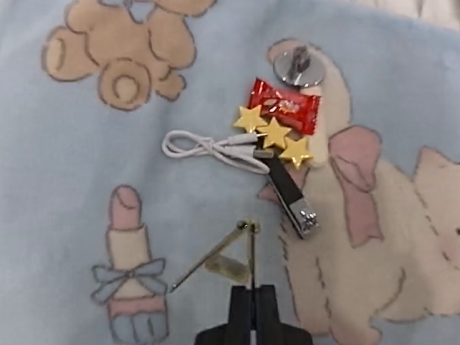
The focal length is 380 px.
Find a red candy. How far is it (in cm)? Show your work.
Pixel: (293, 109)
Edges: (250, 97), (316, 117)
Apparent size = sqrt((316 - 250)^2 + (117 - 97)^2) = 69 px
True size ≈ 4.8 cm
Distance from the camera = focal length * true size / apparent size = 380 * 4.8 / 69 = 26.4 cm
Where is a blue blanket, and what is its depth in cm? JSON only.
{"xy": [67, 230], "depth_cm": 21.9}
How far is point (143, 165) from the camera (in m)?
0.237
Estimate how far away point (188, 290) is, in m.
0.231
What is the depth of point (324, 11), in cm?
28.8
